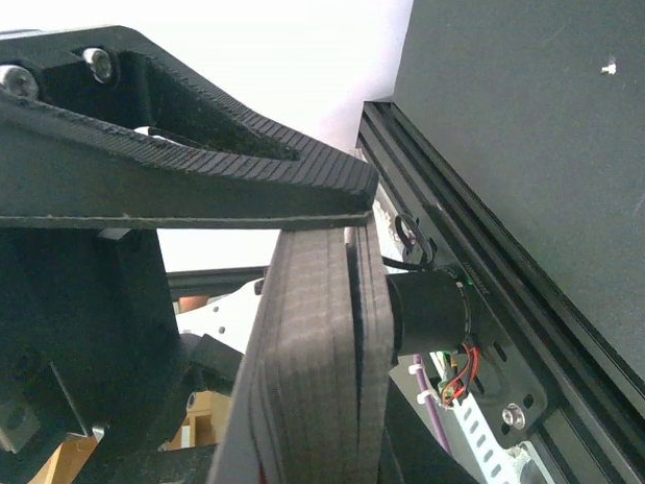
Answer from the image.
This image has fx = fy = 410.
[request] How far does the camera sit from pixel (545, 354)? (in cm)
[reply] The depth is 24.6 centimetres.
